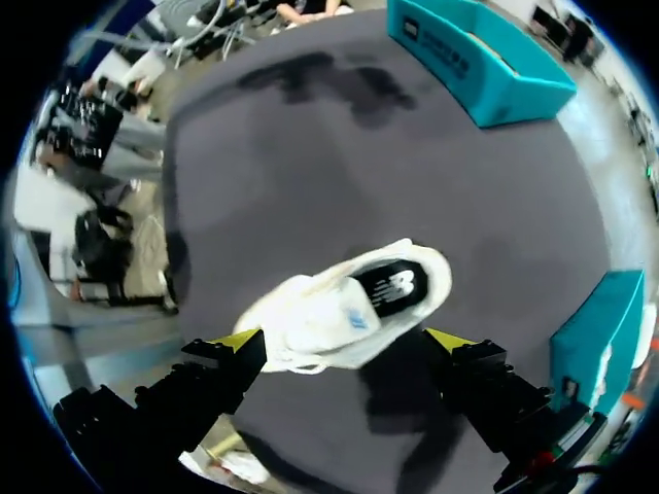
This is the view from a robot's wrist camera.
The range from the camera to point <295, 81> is 33.5 centimetres.
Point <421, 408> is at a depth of 26.2 centimetres.
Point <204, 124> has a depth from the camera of 35.6 centimetres.
